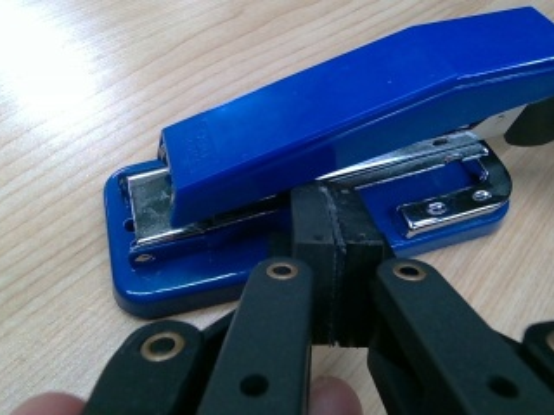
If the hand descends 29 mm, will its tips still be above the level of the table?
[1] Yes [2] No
2
